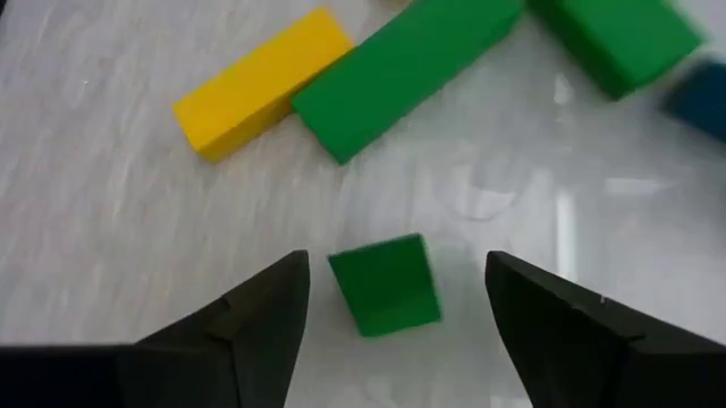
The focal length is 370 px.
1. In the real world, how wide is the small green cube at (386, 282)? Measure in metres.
0.029 m
